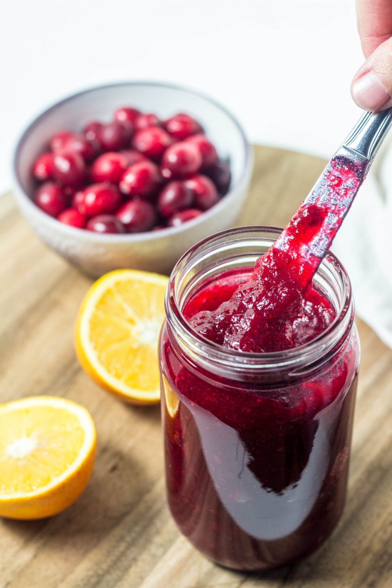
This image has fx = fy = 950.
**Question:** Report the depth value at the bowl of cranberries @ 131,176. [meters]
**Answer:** Approximately 0.49 meters

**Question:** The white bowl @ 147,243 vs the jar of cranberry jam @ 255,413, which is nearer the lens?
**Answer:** The jar of cranberry jam

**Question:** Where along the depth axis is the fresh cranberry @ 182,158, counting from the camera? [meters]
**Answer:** Approximately 0.49 meters

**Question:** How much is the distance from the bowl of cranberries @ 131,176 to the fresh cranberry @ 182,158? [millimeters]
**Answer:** Approximately 28 millimeters

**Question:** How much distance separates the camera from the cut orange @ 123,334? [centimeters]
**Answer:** Approximately 45 centimeters

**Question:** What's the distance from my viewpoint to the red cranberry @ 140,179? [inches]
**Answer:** Approximately 19 inches

